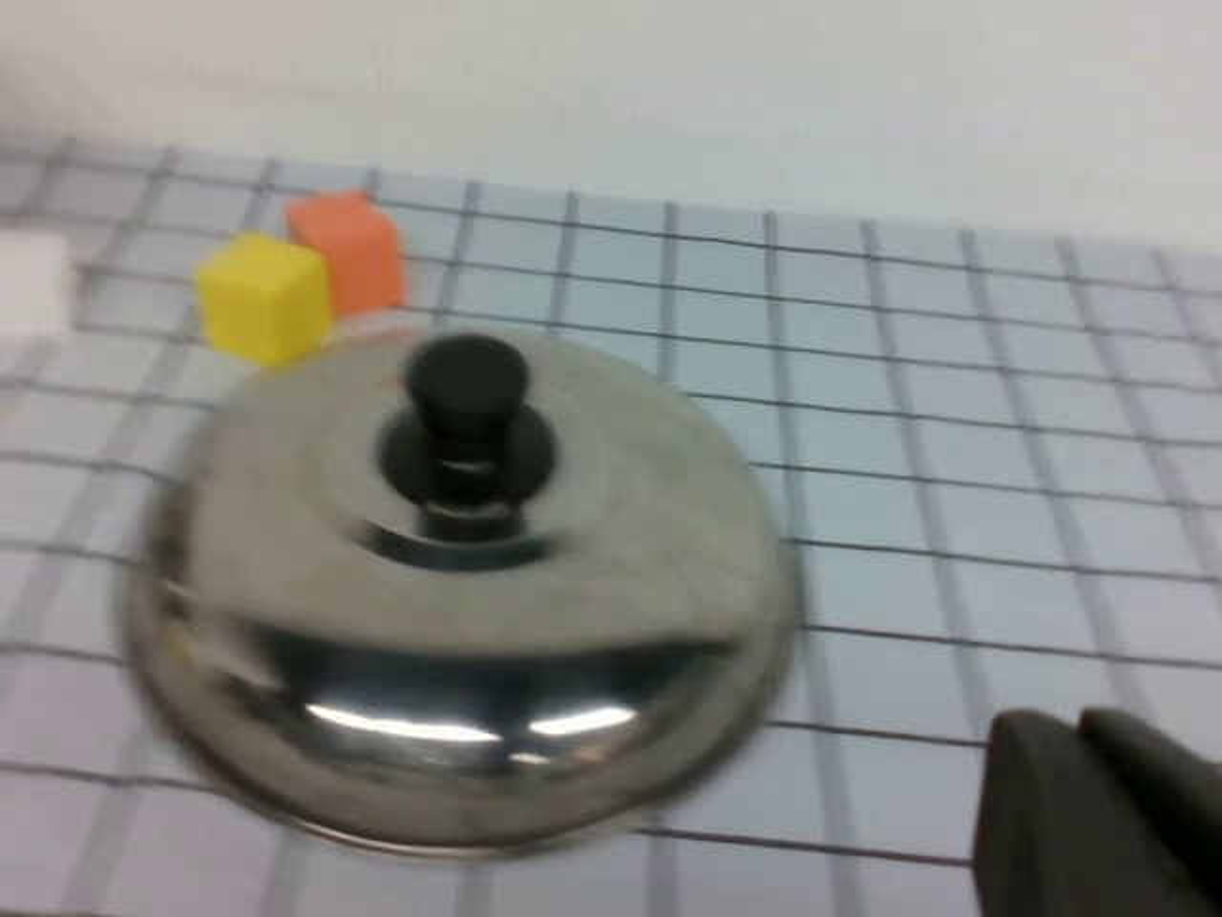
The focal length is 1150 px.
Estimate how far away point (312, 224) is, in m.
0.47
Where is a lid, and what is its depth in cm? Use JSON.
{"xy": [461, 597], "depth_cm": 32.0}
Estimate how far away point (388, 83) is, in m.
0.55
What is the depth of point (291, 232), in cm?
48.2
